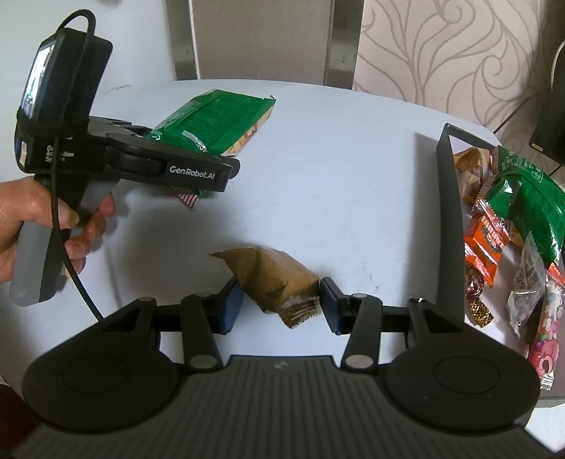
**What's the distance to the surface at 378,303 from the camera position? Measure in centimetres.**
Seen from the camera, the surface at 378,303 lies at a depth of 8.8 cm.

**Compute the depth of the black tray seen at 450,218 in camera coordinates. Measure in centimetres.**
The black tray seen at 450,218 has a depth from the camera of 19.5 cm.

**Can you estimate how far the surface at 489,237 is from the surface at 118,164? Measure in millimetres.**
Between the surface at 118,164 and the surface at 489,237, the distance is 275 mm.

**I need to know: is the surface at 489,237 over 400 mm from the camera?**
nope

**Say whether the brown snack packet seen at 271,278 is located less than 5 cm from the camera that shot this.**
nope

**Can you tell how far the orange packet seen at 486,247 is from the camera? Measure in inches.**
From where the picture was taken, the orange packet seen at 486,247 is about 6.7 in away.

